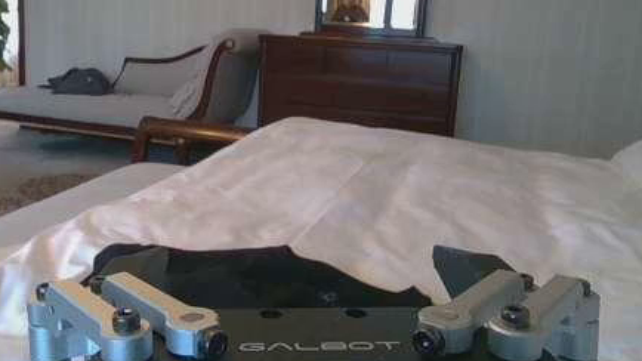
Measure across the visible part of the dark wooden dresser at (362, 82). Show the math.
Real size ≈ 107.1 cm
Endpoints: (261, 77), (458, 88)
Size in the image = sqrt((458 - 261)^2 + (88 - 77)^2) = 197 px
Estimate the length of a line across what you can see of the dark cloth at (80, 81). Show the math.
Real size ≈ 43.3 cm
Endpoints: (48, 81), (110, 81)
Size in the image = 110 - 48 = 62 px
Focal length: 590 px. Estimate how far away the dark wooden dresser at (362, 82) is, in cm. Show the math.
Depth = focal length * real size / size in the image = 590 * 107.1 / 197 = 320.8 cm
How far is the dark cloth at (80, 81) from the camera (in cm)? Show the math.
Depth = focal length * real size / size in the image = 590 * 43.3 / 62 = 412.0 cm
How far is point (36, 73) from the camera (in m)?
4.28
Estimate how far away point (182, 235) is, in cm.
87.5
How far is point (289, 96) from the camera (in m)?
3.30
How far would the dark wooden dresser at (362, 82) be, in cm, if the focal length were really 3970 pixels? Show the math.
Depth = focal length * real size / size in the image = 3970 * 107.1 / 197 = 2158.3 cm
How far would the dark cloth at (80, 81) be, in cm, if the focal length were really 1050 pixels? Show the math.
Depth = focal length * real size / size in the image = 1050 * 43.3 / 62 = 733.3 cm
